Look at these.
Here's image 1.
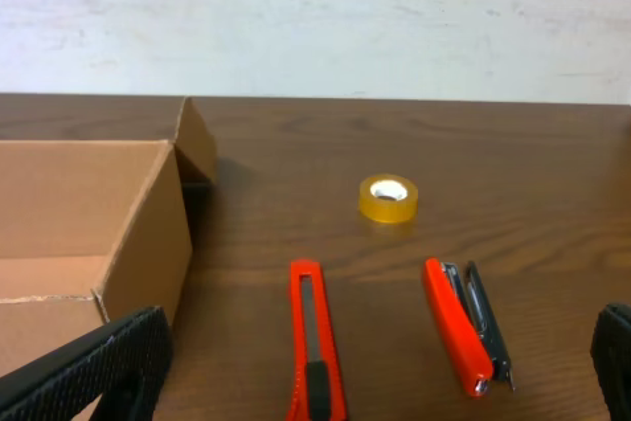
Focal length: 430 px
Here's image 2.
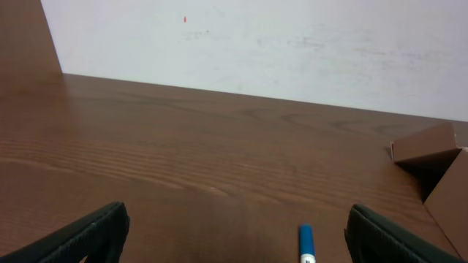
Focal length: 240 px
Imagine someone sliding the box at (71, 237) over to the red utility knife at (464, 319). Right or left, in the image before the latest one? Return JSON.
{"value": "right"}

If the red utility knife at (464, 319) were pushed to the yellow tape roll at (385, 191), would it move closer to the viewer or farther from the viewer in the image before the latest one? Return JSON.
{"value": "farther"}

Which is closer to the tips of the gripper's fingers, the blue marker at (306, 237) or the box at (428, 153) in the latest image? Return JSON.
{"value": "blue marker"}

